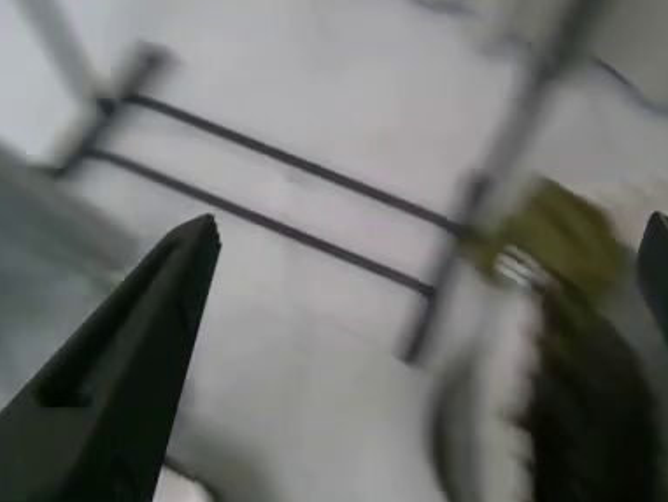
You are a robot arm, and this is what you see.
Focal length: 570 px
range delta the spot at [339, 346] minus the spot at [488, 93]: -24.0 cm
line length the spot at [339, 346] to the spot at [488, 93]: 65.4 cm
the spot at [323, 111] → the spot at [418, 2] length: 39.1 cm
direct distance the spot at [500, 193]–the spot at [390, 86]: 33.8 cm
